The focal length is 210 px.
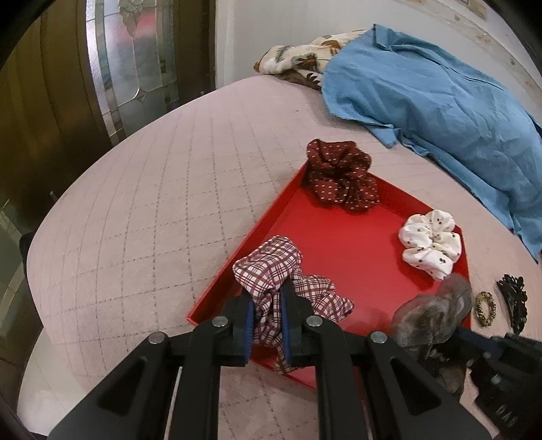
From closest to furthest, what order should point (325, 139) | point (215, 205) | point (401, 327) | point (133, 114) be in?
1. point (401, 327)
2. point (215, 205)
3. point (325, 139)
4. point (133, 114)

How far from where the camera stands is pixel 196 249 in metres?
0.185

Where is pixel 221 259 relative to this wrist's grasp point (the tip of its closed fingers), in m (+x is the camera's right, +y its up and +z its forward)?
(-0.042, 0.006, 0.050)

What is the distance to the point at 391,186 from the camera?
0.220 meters

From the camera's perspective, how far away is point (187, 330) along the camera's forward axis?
138 millimetres

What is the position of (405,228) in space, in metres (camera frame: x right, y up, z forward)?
(0.151, -0.002, 0.194)

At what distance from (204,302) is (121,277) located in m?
0.109

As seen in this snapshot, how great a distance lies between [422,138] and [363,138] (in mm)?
203

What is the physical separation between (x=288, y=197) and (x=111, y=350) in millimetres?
225

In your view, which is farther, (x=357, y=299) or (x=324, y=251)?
(x=324, y=251)

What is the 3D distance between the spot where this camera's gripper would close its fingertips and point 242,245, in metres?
0.031

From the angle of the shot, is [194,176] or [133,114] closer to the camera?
[194,176]

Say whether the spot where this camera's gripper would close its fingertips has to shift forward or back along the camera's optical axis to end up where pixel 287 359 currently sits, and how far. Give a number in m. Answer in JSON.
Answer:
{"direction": "back", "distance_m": 0.066}

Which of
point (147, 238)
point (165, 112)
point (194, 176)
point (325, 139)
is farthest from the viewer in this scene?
point (165, 112)

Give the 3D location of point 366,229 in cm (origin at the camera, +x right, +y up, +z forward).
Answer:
(10.7, -0.3, 21.2)

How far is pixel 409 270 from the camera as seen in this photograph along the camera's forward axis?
0.602 ft

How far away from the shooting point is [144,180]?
24.2 centimetres

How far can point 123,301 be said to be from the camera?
0.145 metres

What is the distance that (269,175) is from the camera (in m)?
0.259

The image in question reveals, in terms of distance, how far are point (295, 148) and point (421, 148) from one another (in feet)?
1.183

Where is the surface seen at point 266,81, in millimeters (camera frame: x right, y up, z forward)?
(-8, 441, 520)

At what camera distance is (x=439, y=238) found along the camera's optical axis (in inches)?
6.96

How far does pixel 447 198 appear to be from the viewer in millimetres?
294

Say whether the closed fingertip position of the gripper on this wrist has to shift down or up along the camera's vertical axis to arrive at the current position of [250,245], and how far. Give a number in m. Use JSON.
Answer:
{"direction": "up", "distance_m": 0.021}

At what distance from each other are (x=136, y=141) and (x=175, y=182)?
0.593ft

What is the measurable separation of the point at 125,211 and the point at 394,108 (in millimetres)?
563

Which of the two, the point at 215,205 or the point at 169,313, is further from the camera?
the point at 215,205
